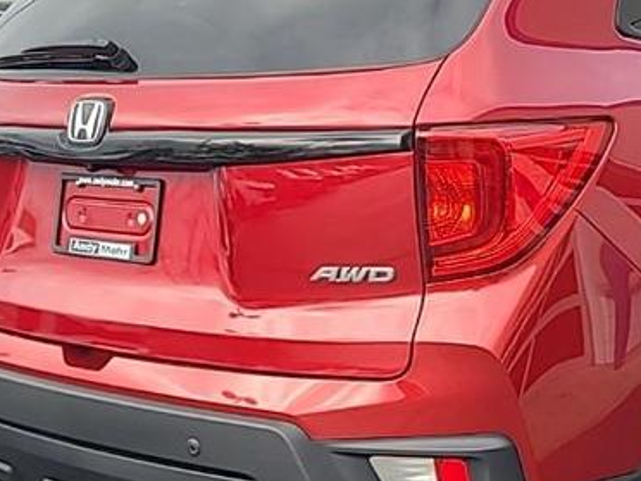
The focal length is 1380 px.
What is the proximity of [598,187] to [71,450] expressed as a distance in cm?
117

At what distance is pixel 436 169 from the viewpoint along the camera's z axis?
235 centimetres

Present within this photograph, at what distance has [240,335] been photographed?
2.53m

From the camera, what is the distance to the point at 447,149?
2.34 metres

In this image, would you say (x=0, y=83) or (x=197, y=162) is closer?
(x=197, y=162)

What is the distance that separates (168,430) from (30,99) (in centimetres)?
79

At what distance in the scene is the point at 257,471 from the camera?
2.49 m

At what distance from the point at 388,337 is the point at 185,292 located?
0.44m

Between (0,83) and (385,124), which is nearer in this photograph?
(385,124)

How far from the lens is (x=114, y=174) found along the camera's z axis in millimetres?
2726

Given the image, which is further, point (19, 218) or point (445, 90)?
point (19, 218)

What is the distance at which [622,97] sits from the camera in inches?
97.6

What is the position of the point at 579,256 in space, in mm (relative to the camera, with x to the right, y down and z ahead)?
(451, 27, 2371)

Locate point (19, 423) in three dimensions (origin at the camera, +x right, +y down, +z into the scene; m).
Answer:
(-0.61, 0.37, 2.89)

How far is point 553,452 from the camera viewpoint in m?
2.40

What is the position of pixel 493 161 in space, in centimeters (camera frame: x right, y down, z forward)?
(29, -14, 234)

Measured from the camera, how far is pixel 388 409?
2387mm

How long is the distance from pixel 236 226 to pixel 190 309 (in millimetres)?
190

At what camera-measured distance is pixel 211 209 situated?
8.45 ft

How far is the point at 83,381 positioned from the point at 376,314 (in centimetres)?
68

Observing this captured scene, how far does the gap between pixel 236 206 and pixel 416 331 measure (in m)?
0.41
